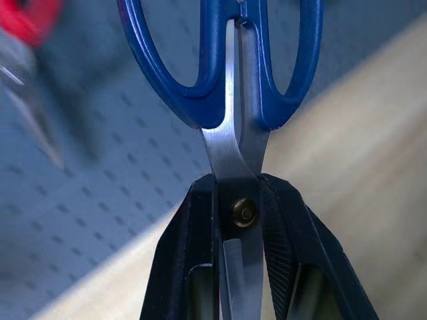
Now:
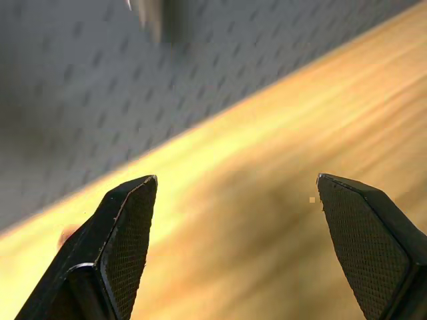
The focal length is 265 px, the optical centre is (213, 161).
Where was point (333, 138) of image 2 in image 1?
hidden
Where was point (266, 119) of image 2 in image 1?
hidden
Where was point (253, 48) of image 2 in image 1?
hidden
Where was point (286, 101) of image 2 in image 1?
hidden
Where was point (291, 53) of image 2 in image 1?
hidden
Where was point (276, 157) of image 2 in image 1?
hidden
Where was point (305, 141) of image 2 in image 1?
hidden
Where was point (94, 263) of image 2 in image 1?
on the gripper
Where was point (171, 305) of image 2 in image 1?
out of view
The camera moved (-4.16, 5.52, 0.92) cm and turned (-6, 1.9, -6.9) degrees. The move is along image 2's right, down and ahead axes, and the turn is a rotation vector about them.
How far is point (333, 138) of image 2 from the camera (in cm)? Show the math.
In image 1: hidden, so can't triangulate
Depth by eye ≈ 25.3 cm
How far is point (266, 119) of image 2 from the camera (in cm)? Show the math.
In image 1: hidden, so can't triangulate
Depth by eye ≈ 28.6 cm
